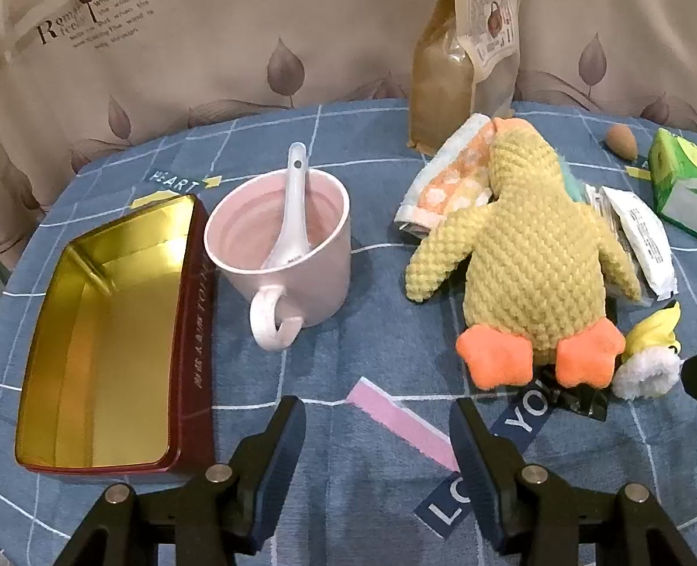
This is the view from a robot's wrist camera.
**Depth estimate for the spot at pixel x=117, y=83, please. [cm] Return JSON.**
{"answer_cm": 39.9}

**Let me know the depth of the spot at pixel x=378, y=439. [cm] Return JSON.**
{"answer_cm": 19.5}

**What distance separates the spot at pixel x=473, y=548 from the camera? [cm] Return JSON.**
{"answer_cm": 14.8}

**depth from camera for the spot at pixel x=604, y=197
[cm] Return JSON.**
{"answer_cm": 24.8}

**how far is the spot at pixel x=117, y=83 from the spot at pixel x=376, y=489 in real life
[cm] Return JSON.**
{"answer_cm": 60.4}

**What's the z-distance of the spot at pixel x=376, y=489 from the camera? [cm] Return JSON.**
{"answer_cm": 17.9}

